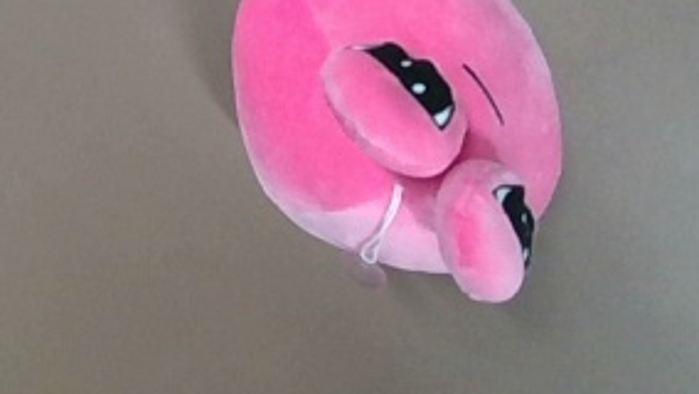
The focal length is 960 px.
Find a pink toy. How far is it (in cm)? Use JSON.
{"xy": [397, 114], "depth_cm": 36.4}
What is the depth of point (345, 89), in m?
0.373
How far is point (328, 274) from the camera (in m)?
0.586
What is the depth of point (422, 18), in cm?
42.7
